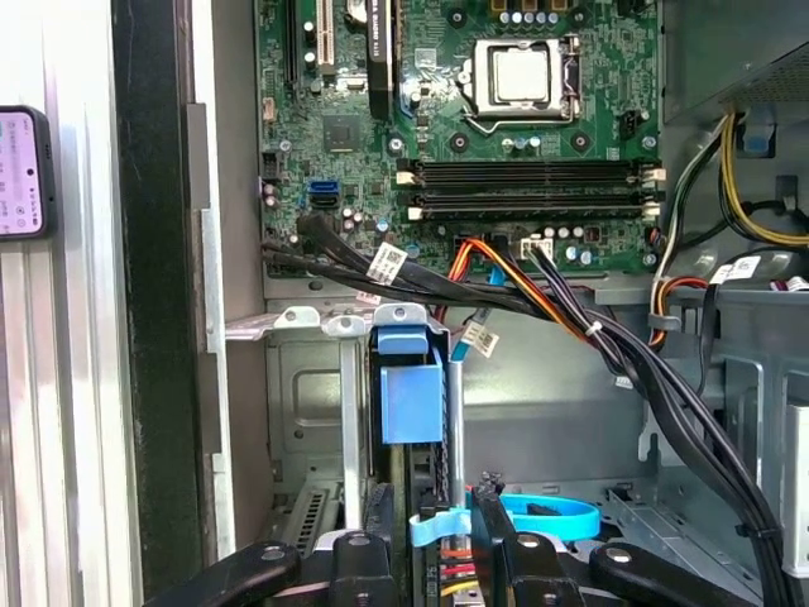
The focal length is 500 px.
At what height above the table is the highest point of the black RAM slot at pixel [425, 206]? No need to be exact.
0.03 m
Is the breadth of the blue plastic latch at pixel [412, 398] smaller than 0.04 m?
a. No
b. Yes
b.
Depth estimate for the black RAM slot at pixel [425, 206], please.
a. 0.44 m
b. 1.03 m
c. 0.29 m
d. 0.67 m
c.
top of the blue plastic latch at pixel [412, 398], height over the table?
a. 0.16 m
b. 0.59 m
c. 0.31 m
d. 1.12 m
a.
